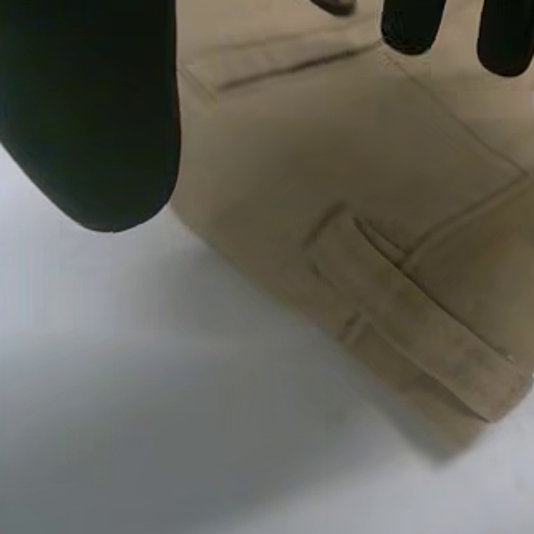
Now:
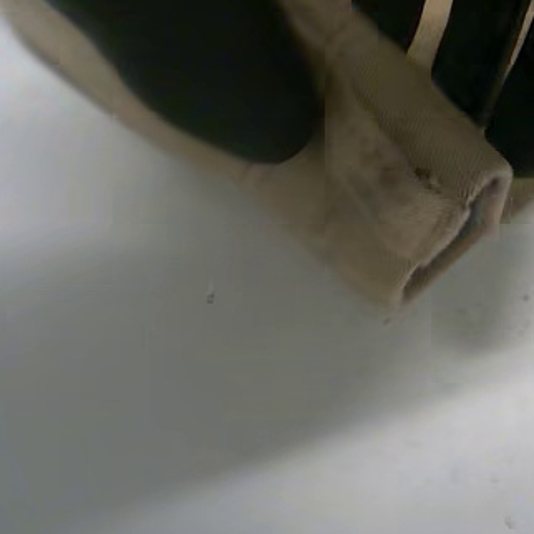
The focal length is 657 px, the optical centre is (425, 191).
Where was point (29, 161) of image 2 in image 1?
[195, 304]
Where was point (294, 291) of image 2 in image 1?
[398, 402]
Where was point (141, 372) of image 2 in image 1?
[290, 479]
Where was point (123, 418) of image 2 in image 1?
[280, 519]
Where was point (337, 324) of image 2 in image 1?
[433, 430]
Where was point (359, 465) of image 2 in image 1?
out of view
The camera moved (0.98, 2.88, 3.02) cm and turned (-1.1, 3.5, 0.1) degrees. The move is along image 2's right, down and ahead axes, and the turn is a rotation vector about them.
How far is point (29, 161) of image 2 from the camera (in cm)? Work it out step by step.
In image 1: (195, 304)
Lens distortion: small
Without the rotation = (195, 304) rotated by (1.1, -3.5, -0.1) degrees = (150, 294)
Disparity in y = 294 - 161 = 133 px
Pixels from centre = 294 - 191 = 103 px
Depth = (focal length * move down - pixels from centre * move ahead) / disparity = (657 * 2.88 - 103 * 3.02) / 133 = (1892.16 - 311.06) / 133 = 1581.1 / 133 = 11.9 cm
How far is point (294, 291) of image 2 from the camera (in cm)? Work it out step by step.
In image 1: (398, 402)
Lens distortion: small
Without the rotation = (398, 402) rotated by (1.1, -3.5, -0.1) degrees = (358, 389)
Disparity in y = 389 - 291 = 98 px
Pixels from centre = 389 - 191 = 198 px
Depth = (focal length * move down - pixels from centre * move ahead) / disparity = (657 * 2.88 - 198 * 3.02) / 98 = (1892.16 - 597.96) / 98 = 1294.2 / 98 = 13.2 cm
